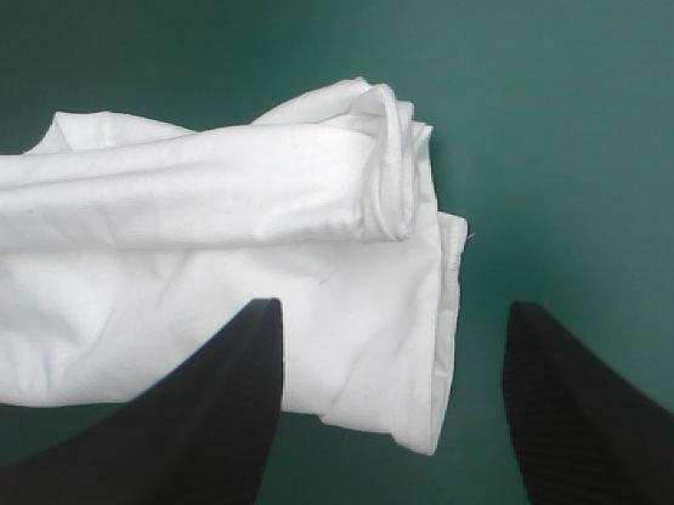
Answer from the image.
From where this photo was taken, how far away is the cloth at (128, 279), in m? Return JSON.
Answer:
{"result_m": 0.305}
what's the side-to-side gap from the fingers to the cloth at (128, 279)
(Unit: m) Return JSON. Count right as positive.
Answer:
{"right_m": -0.133}
